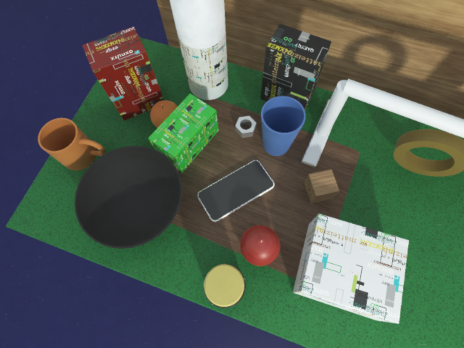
How far off is point (162, 164) from whoever took this picture (m)? Roughly is fine. Just the number. 0.61
Give the depth of point (156, 118) relative to the camera. Answer in m. Roughly is fine. Just the number. 0.64
Report the depth value at the bowl at pixel (128, 197). Answer in m. Roughly is fine. Just the number. 0.63
From where this photo was taken, how far away is the box at pixel (185, 132) (m)? Roughly is fine. Just the number. 0.59
I want to know how far point (270, 245) is from the camera. Answer in m. Roughly is fine. Just the number. 0.53
Looking at this photo, what's the depth of point (236, 61) (m)? Roughly is fine. Just the number. 1.00
